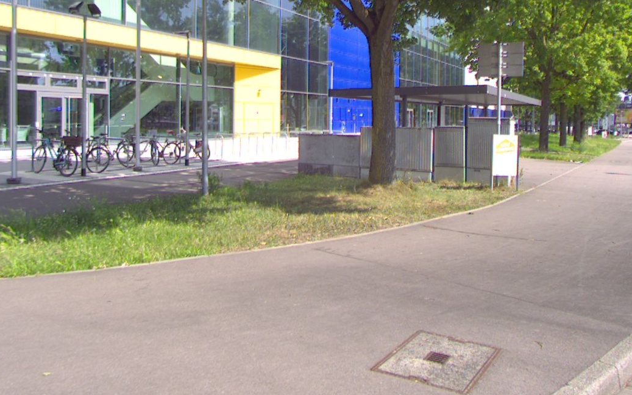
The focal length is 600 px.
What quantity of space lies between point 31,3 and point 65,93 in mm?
4262

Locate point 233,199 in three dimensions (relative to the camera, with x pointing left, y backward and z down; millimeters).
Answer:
(1536, -11138, 23)

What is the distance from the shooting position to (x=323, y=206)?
10.1 m

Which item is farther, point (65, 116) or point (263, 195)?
point (65, 116)

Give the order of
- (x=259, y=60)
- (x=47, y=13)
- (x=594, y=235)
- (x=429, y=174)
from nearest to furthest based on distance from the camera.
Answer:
(x=594, y=235)
(x=429, y=174)
(x=47, y=13)
(x=259, y=60)

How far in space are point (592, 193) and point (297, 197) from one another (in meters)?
6.70

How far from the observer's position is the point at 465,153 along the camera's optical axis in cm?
1527

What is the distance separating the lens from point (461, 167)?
15.4 m

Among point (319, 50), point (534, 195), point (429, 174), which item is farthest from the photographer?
point (319, 50)

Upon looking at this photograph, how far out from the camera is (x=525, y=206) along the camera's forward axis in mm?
10623

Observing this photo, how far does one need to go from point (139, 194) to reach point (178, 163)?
7328 millimetres

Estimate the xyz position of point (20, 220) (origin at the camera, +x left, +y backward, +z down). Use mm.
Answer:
(3992, -7989, 308)

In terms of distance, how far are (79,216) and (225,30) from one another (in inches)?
1893

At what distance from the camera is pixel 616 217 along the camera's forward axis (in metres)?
9.90

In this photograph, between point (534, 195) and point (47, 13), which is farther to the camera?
point (47, 13)

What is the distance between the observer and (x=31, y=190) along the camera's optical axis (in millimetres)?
12112

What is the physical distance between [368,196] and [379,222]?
2.83 metres

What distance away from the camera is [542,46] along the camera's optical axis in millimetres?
31577

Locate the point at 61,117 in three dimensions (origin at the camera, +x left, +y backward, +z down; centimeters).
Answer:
(1059, -2425, -313)

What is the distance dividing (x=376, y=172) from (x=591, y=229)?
13.9 ft

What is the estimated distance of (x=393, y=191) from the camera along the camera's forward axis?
11.4 meters

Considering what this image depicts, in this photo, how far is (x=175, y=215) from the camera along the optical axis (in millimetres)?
9511

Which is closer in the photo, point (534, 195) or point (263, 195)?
point (263, 195)
